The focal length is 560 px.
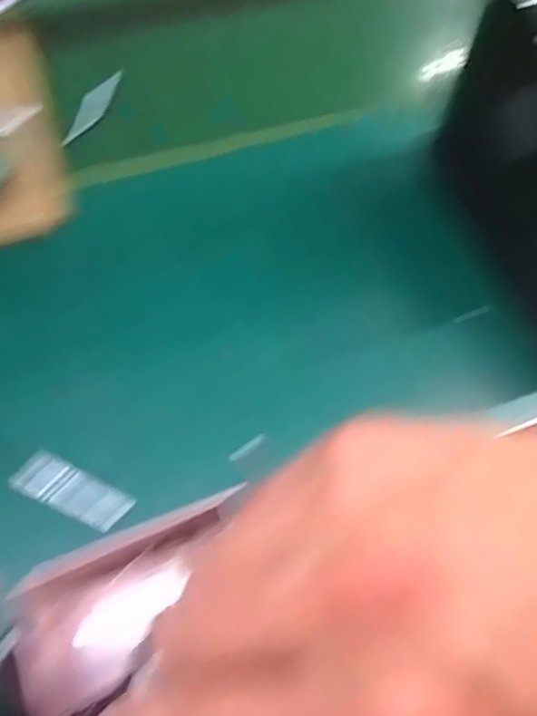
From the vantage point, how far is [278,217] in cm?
42.9

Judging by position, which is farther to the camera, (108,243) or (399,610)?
(108,243)

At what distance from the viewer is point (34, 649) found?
228 mm

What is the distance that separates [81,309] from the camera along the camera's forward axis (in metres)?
0.387

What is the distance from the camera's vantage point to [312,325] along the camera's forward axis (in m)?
0.431

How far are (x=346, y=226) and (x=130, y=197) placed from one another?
163 mm

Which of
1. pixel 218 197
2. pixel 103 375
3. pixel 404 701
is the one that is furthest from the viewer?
pixel 218 197

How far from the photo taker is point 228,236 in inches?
16.90

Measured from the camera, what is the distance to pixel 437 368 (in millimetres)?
404

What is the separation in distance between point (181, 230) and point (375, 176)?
0.149m

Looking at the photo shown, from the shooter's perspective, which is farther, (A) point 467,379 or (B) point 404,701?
(A) point 467,379

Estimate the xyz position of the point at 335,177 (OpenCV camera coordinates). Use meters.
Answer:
(0.050, -0.135, 0.418)

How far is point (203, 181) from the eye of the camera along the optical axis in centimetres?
42.3

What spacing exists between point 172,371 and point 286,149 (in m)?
0.186

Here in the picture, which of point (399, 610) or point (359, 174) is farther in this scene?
point (359, 174)

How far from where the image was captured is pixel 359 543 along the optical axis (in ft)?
0.393

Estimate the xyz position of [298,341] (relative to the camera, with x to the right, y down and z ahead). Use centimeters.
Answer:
(2.3, -1.3, 43.0)

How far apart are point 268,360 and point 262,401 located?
0.032 m

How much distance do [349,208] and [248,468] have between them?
208 mm

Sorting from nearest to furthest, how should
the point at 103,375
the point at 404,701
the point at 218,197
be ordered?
the point at 404,701 → the point at 103,375 → the point at 218,197

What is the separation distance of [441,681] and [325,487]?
0.046m

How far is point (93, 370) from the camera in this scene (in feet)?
1.250

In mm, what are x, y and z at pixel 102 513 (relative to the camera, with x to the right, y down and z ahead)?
(-90, 84, 302)
